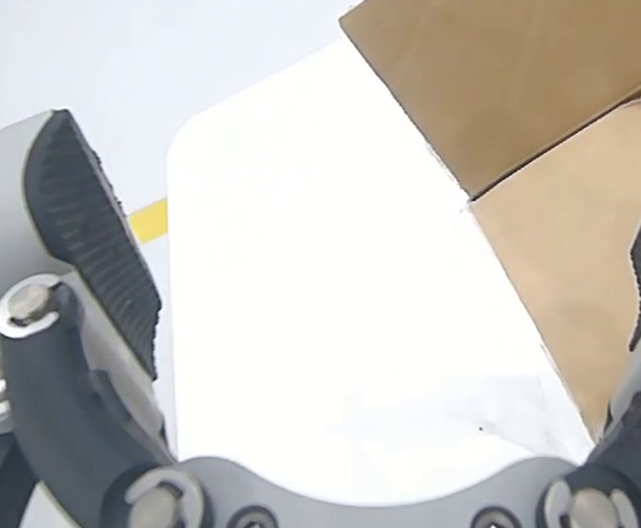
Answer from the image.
Out of pixel 275,265 and pixel 441,58, which is closer in?

pixel 441,58

At what distance from the camera does pixel 4,99 appear? I need it in cm.

about 210.9 cm

distance from pixel 382,242 to pixel 441,58? I need it in cm.

about 25.0 cm

